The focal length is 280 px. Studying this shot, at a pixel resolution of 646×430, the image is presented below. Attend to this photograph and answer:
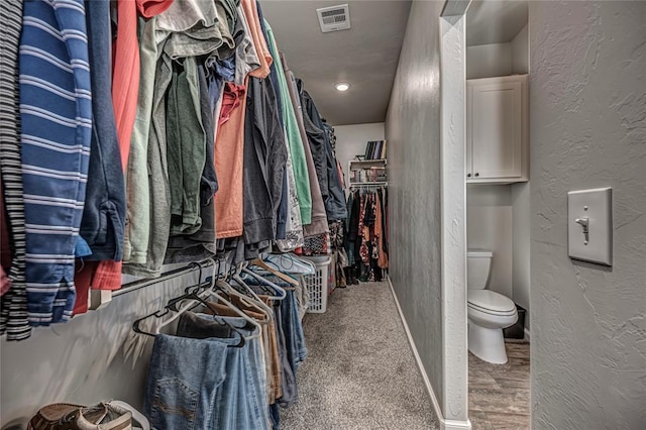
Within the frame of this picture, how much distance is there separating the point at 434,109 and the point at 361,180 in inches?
116

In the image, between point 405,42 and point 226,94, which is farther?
point 405,42

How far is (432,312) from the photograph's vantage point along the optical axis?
1.47 meters

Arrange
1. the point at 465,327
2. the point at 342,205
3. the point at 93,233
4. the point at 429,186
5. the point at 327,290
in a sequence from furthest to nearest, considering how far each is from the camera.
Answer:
the point at 327,290 > the point at 342,205 > the point at 429,186 > the point at 465,327 > the point at 93,233

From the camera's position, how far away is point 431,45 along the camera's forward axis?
144cm

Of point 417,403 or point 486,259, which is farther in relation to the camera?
point 486,259

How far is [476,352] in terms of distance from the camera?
205 cm

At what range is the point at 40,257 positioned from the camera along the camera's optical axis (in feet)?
1.23

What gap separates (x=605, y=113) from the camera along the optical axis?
1.24ft

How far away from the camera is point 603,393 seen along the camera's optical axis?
38cm

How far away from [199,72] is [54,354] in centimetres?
85

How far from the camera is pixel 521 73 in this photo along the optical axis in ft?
7.49

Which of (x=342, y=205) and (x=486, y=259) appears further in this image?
(x=486, y=259)

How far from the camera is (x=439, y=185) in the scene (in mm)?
1314

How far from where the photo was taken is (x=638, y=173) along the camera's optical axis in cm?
34

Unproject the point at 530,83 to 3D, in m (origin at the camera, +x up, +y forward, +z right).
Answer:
(0.26, 0.57, 0.41)

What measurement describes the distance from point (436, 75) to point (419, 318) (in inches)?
54.4

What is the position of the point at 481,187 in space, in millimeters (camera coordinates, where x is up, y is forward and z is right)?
(241, 2473, 1379)

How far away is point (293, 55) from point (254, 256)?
2.13 meters

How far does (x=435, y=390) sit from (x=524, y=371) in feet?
2.82

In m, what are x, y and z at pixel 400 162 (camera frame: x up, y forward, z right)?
(0.49, 2.62, 0.71)

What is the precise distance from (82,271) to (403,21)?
2357 mm

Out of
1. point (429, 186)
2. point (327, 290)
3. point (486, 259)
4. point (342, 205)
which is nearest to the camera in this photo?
point (429, 186)
